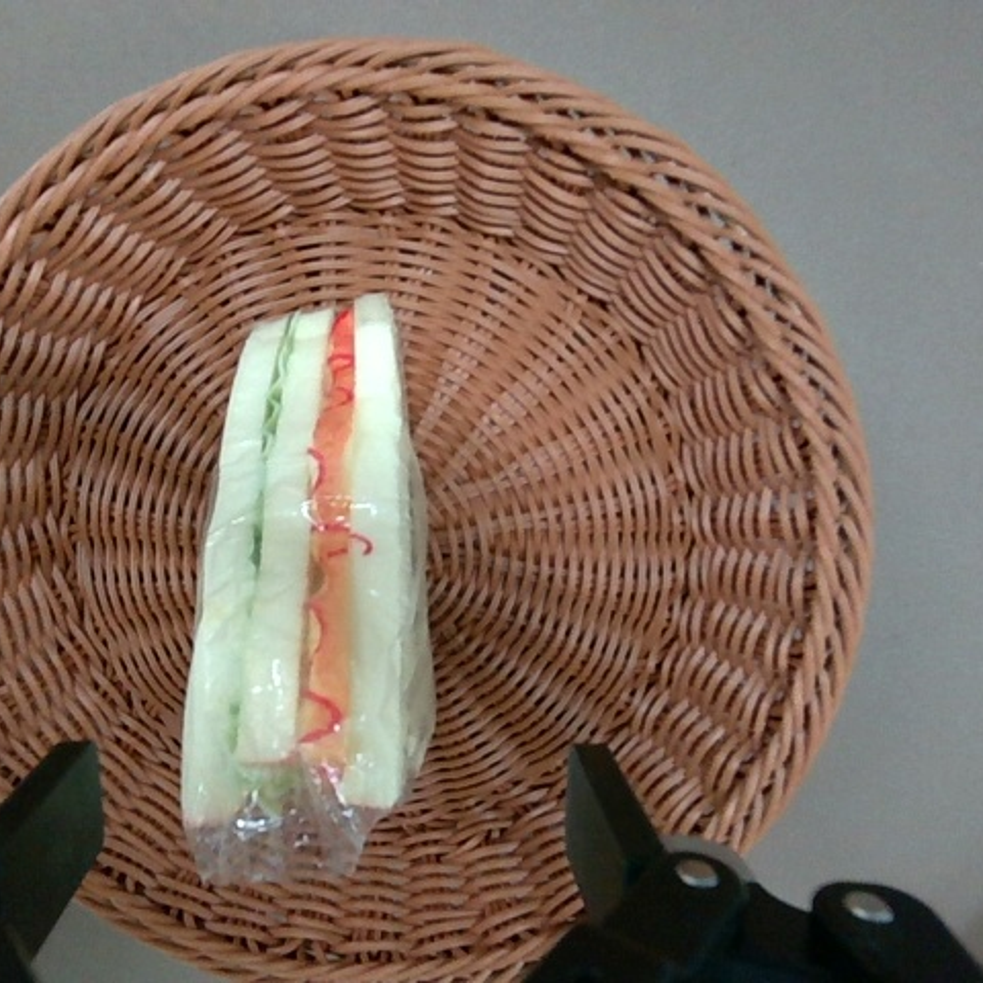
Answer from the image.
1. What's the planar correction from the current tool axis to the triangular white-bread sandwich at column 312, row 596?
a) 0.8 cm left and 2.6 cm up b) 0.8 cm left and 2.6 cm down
a) 0.8 cm left and 2.6 cm up
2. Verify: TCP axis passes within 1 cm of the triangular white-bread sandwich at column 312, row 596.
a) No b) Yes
a) No
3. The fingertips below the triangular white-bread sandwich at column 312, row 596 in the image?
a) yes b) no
a) yes
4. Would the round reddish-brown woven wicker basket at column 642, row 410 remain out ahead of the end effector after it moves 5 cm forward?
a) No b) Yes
b) Yes
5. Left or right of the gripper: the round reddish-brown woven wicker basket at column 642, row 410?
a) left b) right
b) right
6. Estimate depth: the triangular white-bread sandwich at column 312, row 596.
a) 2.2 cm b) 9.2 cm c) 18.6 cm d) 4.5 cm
c) 18.6 cm
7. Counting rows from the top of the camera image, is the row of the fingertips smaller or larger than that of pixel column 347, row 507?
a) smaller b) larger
b) larger
